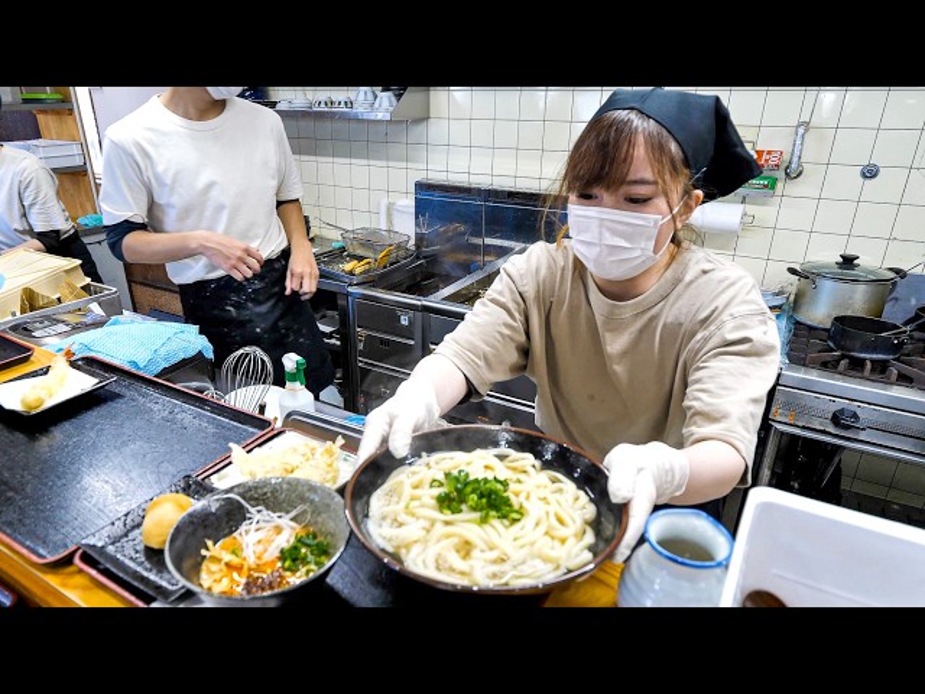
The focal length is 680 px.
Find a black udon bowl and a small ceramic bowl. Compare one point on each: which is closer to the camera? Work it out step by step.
Black udon bowl: at (474, 441), depth ~ 72.6 cm
Small ceramic bowl: at (231, 518), depth ~ 64.0 cm
Compare the depths: 64.0 < 72.6
Closer: small ceramic bowl
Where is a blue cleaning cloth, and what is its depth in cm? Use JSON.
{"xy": [139, 343], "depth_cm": 114.6}
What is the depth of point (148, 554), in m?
0.644
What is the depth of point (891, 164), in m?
1.509
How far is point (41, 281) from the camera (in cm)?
140.6
